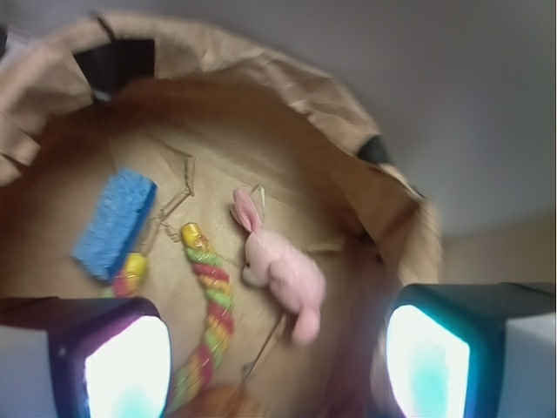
Give me the range from the camera to the spot at (370, 60). No need to be exact.
=> 17 centimeters.
How far away does the spot at (277, 92) sit from the point where this was shot? No need to be exact.
=> 18 centimeters.
How far is the spot at (351, 229) from the spot at (183, 300)? No need to be exact.
=> 14 centimeters.
whats closer to the camera the spot at (351, 229) or the spot at (267, 384)
=> The spot at (267, 384).
The spot at (173, 290): less than 10 centimeters from camera? (yes/no)
=> No.
